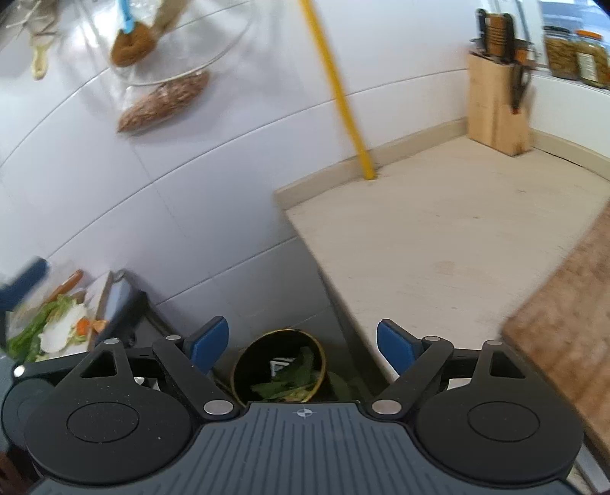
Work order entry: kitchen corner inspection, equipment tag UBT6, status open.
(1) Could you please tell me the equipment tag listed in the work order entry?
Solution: The equipment tag listed is UBT6.
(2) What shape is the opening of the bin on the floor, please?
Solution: Round.
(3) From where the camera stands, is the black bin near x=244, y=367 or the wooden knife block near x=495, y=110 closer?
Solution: The wooden knife block.
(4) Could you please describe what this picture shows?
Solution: It shows a kitchen corner seen past a dark gripper with blue pads, with a pale countertop, white wall tiles, hanging items and a bin holding green leaves below.
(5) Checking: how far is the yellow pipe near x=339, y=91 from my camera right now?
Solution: 0.474 meters.
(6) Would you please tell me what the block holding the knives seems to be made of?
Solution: It seems to be made of light-coloured wood.
